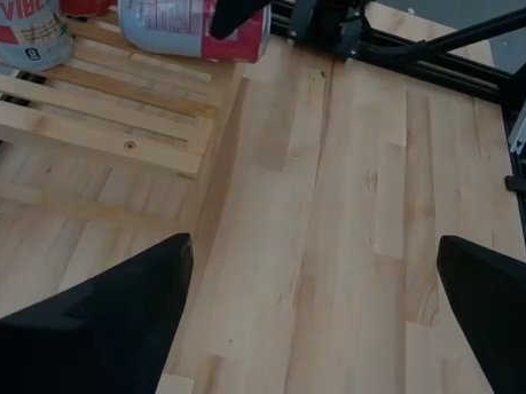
1. Depth reading at the Spindrift can located at (15, 6)? Use centimeters. Spell it out.
Twenty-five centimetres.
2. is the Spindrift can located at (15, 6) on the gripper's right side
Return a boolean.
False
3. Up or down, going by the wrist camera, to point the end effector at the Spindrift can located at (15, 6)?
Up.
